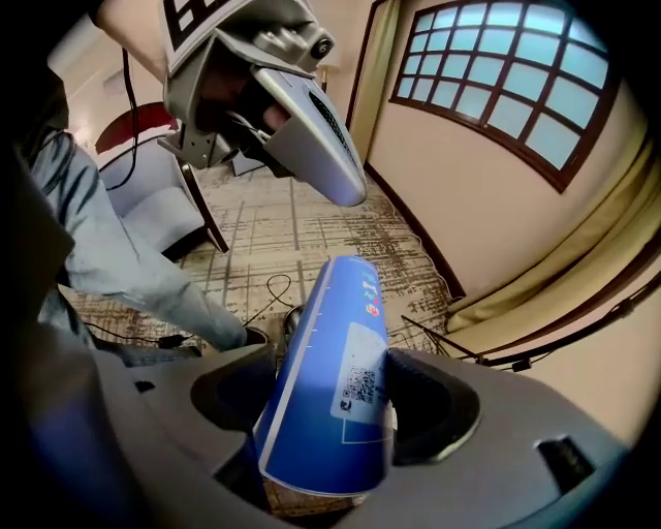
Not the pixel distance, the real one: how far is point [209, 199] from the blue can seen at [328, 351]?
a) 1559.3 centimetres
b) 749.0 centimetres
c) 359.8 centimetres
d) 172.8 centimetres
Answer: d
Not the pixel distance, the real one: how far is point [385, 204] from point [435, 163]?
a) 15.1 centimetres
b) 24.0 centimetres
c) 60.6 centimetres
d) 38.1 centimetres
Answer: c
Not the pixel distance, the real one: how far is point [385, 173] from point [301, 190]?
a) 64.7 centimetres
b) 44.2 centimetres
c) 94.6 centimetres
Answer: c
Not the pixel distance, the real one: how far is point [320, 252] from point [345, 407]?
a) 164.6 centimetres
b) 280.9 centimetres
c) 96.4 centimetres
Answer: c
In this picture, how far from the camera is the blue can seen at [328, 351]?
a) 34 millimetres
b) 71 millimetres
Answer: b
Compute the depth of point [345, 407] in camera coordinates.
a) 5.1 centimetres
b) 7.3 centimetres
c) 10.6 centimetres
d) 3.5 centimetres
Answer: a
